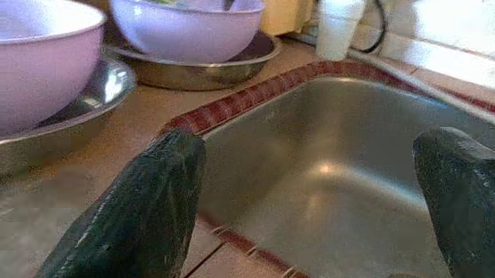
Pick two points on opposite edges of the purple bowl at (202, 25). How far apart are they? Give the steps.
Actual size ≈ 12.6 cm
Edge pixels: (112, 14), (256, 32)
Size in the image = sqrt((256 - 112)^2 + (32 - 14)^2) = 145 px
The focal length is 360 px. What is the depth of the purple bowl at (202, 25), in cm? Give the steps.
Distance from the camera = focal length * actual size / size in the image = 360 * 12.6 / 145 = 31.3 cm
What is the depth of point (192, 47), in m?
0.30
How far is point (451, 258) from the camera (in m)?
0.08
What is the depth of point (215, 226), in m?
0.17
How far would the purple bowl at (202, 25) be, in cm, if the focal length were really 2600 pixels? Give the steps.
Distance from the camera = focal length * actual size / size in the image = 2600 * 12.6 / 145 = 225.9 cm
